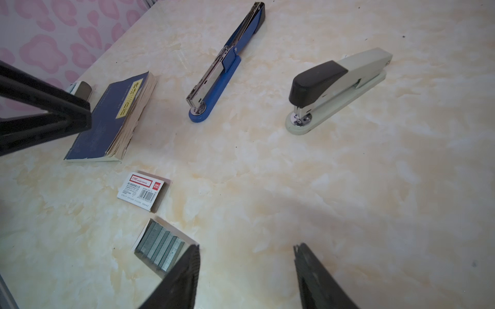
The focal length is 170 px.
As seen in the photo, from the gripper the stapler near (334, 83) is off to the right.
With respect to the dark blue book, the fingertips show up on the right side of the frame.
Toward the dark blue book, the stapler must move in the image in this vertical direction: down.
